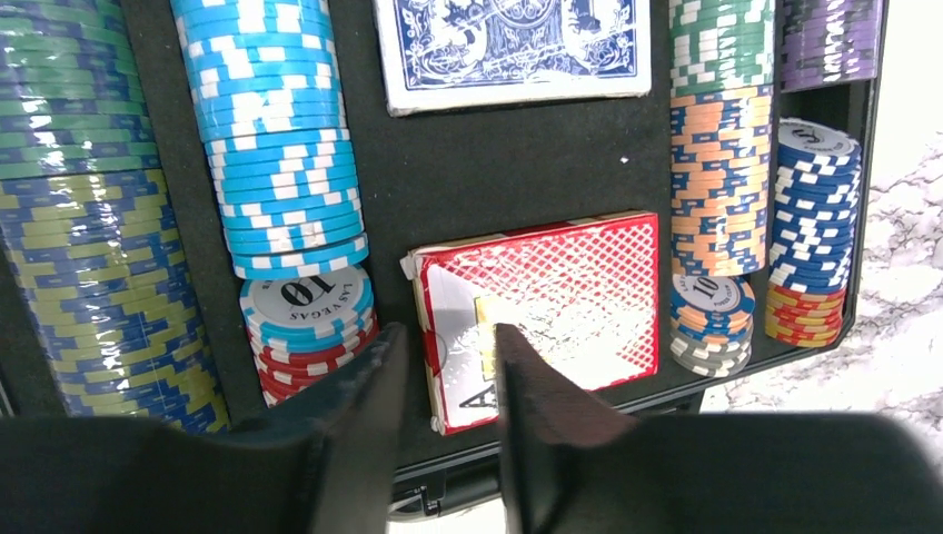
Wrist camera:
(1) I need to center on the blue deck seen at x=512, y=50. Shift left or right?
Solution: right
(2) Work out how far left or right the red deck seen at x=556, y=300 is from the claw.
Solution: 1.4 in to the right
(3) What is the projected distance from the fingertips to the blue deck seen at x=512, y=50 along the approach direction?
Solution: 2.5 in
